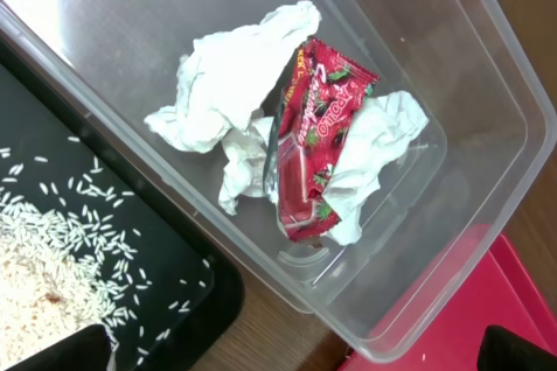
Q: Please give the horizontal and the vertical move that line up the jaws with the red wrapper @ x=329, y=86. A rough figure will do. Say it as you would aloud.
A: right by twenty millimetres / up by thirty-seven millimetres
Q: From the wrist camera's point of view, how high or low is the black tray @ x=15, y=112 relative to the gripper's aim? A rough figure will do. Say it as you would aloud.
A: up by thirty millimetres
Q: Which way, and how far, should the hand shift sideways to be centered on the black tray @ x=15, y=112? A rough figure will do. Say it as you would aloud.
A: left by one hundred fifty-five millimetres
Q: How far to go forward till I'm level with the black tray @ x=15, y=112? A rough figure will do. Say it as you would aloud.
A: one hundred thirty-eight millimetres
